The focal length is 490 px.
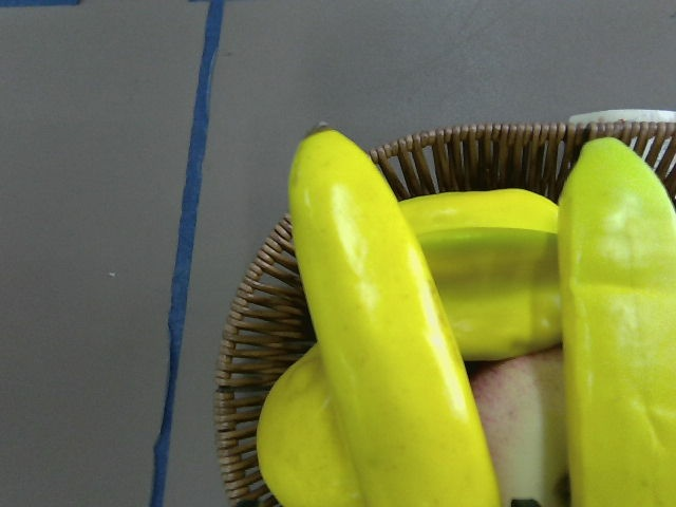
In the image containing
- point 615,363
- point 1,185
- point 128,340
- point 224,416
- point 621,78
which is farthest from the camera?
point 1,185

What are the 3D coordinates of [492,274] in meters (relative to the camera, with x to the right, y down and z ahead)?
(0.054, 0.008, 0.171)

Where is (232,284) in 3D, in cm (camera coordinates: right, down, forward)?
(-5.8, 1.8, 26.6)

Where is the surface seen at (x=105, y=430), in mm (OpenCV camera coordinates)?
(-130, 99, 270)

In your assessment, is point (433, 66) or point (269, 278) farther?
point (433, 66)

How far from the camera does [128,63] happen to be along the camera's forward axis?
29.2cm

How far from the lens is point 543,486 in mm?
149

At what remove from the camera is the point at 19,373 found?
0.927 ft

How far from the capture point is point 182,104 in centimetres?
28.3

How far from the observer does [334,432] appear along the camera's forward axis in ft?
0.55

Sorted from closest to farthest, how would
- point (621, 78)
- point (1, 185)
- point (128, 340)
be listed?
point (621, 78) → point (128, 340) → point (1, 185)

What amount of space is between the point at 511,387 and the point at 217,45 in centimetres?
24.0

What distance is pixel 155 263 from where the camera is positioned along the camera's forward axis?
27.5cm

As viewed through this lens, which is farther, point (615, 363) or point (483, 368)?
point (483, 368)

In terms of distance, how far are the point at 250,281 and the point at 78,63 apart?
19.3 cm

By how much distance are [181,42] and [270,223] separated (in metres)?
0.12

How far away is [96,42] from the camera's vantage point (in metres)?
0.30

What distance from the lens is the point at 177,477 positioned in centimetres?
26.0

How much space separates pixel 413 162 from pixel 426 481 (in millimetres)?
134

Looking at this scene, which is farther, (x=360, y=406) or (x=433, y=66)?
(x=433, y=66)

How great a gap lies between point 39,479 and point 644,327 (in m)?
0.31

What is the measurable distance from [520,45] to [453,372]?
0.19 meters

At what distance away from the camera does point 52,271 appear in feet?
0.94
